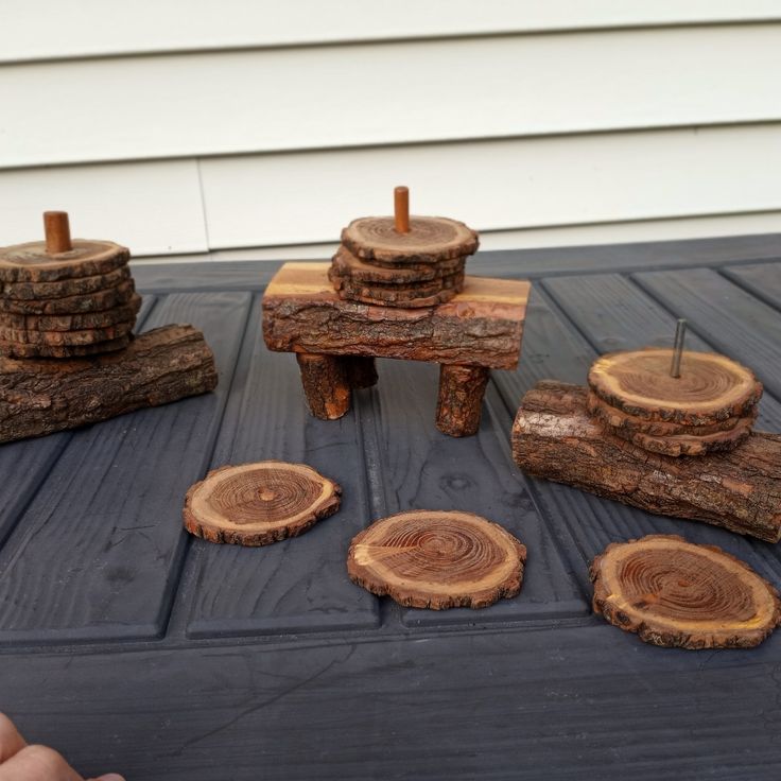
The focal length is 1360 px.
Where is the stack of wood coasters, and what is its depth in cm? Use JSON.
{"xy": [675, 401], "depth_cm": 78.2}
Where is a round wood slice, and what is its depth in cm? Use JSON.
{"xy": [436, 559], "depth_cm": 74.0}
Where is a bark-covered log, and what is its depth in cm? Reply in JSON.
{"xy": [393, 327], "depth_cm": 87.1}
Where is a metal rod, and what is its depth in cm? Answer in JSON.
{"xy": [678, 347], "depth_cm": 80.6}
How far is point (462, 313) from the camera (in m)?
0.867
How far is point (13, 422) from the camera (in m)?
0.897
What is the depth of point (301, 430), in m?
0.916
